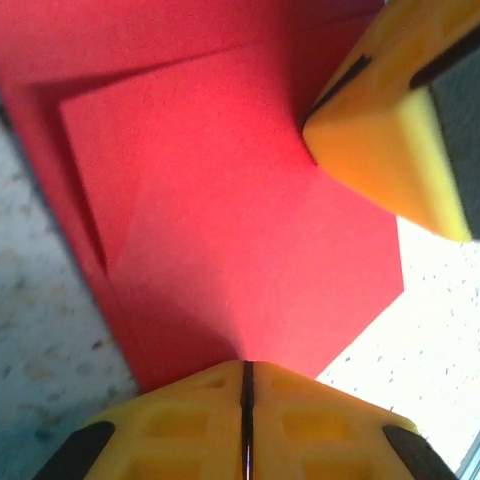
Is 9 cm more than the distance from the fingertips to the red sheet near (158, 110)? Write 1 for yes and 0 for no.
1
